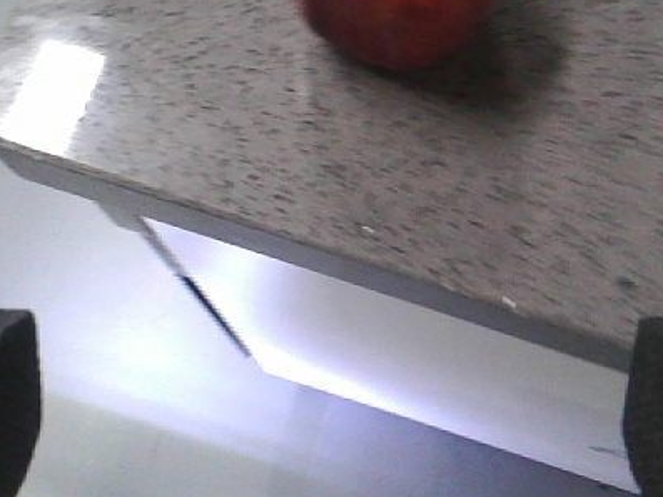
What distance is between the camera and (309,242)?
26.1 cm

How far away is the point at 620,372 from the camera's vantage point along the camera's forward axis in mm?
278

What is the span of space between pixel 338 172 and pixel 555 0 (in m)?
0.10

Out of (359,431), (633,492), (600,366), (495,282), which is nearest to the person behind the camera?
(495,282)

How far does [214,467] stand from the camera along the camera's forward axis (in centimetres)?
96.2

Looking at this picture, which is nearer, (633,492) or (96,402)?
(633,492)

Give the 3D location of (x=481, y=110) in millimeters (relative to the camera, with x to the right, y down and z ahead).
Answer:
(50, -46, 273)

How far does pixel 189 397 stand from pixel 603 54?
2.531 feet

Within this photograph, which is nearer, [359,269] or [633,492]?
[359,269]

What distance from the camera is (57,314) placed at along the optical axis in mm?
976

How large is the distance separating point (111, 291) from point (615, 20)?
79.6cm

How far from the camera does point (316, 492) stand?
0.94 m

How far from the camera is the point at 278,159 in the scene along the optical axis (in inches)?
10.51

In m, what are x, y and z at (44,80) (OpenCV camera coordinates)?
(-0.096, -0.056, 0.273)

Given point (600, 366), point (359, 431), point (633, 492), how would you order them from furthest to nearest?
point (359, 431) > point (633, 492) > point (600, 366)

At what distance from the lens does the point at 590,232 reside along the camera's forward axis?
0.860 feet

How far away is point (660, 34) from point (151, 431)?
803 millimetres

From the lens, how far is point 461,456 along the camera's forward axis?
95.5cm

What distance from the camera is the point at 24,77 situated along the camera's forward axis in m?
0.27

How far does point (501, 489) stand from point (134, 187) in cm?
78.1

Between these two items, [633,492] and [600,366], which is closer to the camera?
[600,366]

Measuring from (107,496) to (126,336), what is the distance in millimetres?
175

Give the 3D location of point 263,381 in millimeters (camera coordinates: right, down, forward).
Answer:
(-79, 152, 974)
